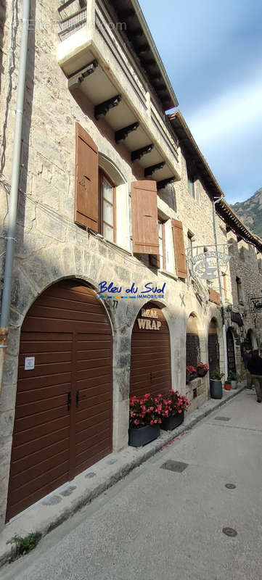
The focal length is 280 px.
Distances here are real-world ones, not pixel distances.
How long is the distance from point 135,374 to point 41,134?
458cm

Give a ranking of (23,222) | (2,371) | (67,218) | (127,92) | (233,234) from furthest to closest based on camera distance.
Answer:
(233,234), (127,92), (67,218), (23,222), (2,371)

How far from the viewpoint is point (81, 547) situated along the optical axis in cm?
276

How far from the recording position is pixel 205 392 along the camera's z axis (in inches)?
373

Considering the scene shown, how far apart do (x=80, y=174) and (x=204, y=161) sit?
28.6 ft

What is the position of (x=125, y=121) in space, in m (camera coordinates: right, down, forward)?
(-0.12, -3.50, 5.82)

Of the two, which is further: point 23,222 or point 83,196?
point 83,196

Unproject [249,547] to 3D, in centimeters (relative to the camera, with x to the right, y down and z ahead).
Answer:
(115, 251, 273)

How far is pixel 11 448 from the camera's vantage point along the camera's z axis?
3051 mm

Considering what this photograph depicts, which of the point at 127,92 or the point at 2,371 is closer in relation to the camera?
the point at 2,371

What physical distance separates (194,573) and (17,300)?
3.04 meters

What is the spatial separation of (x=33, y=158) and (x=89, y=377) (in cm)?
327

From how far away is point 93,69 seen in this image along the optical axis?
15.3 ft

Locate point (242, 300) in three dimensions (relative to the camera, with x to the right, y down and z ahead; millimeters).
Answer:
(6204, 588, 15688)

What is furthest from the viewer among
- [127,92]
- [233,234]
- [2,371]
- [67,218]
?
[233,234]

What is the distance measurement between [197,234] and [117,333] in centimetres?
702

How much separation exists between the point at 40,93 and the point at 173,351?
6218 millimetres

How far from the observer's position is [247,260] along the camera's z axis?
17688 mm

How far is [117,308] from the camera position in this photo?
16.7ft

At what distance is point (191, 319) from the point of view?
920 cm

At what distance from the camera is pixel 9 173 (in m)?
3.31

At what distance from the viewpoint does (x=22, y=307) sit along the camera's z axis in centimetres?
317

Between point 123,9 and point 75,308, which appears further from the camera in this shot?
point 123,9
